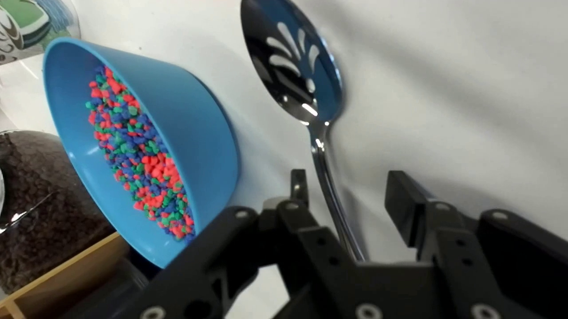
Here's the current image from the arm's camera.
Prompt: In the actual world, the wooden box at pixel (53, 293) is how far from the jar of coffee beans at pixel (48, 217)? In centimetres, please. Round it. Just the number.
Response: 11

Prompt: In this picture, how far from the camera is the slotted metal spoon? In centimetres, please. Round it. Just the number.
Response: 17

